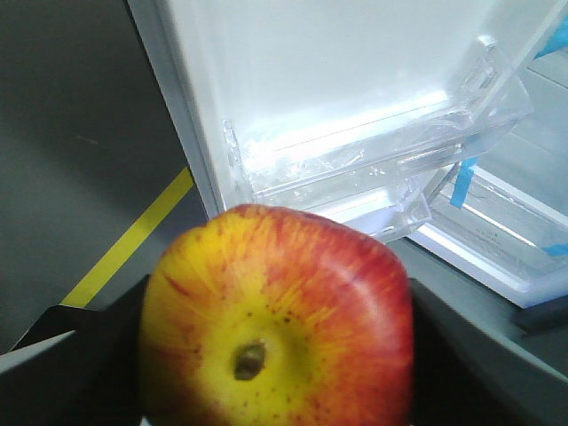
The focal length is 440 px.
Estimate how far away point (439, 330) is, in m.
0.087
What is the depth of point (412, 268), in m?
1.151
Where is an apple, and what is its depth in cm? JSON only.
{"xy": [277, 319], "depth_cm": 9.3}
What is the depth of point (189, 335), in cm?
8.9
